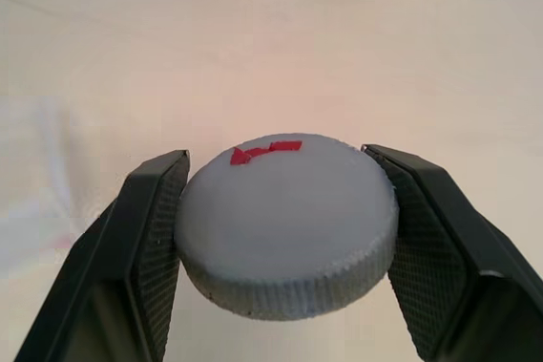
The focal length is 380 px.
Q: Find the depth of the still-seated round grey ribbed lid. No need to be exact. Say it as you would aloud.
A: seven centimetres
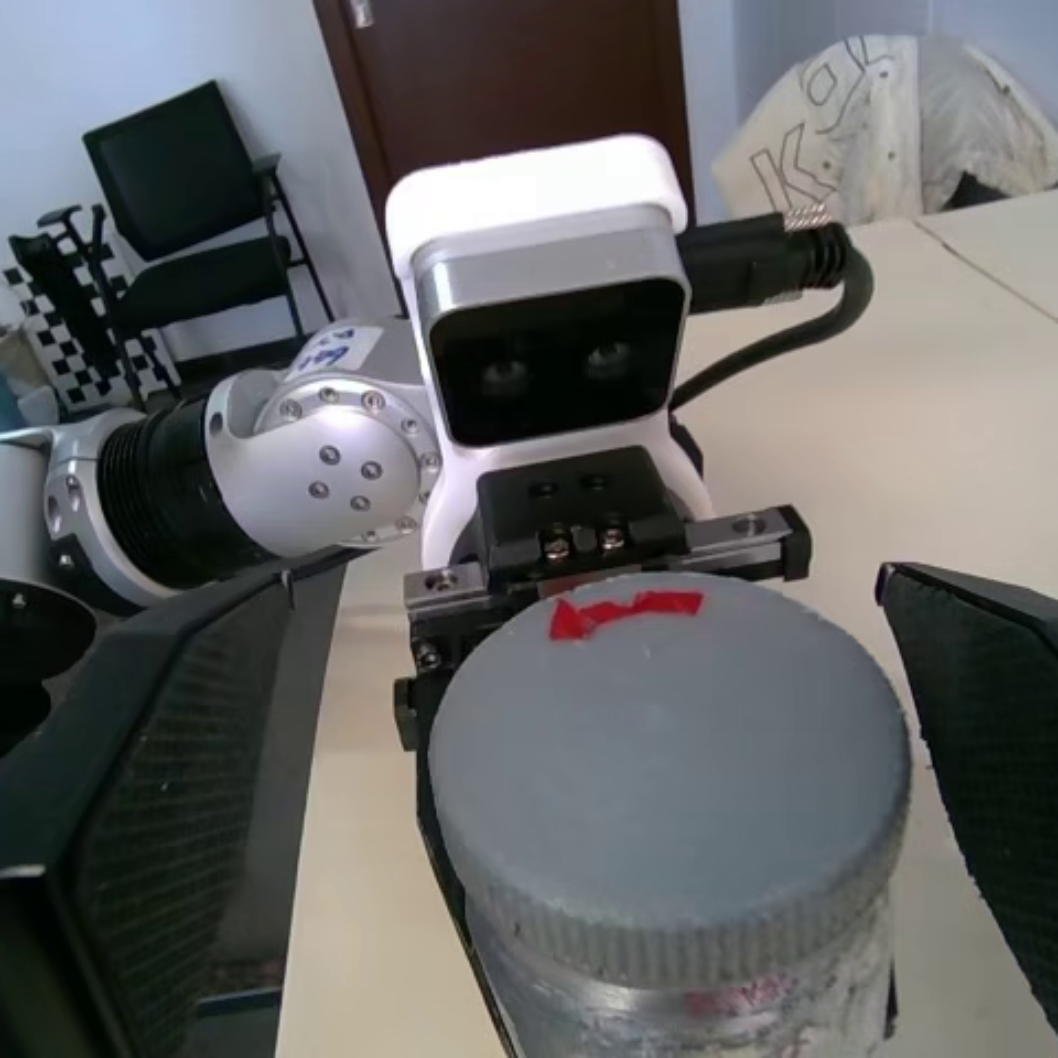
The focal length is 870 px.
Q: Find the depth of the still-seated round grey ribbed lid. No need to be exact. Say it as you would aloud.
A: eight centimetres
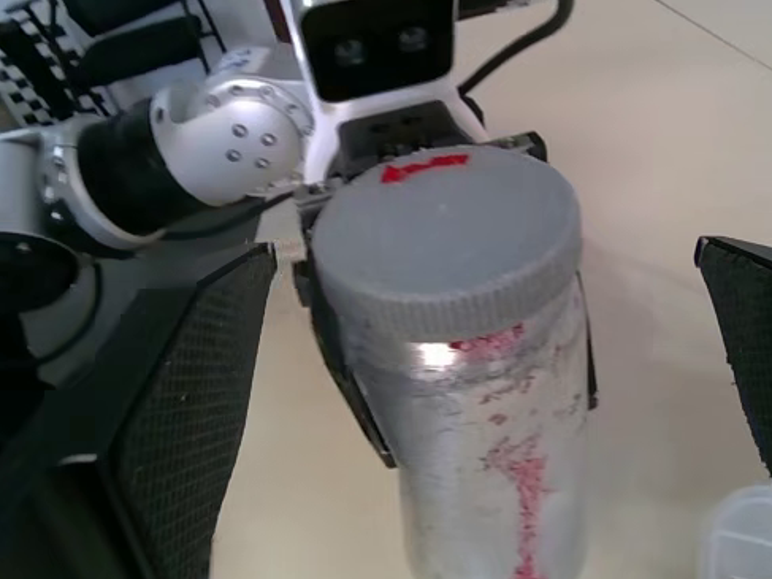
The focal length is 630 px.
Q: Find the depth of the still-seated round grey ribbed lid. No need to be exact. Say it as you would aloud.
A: eleven centimetres
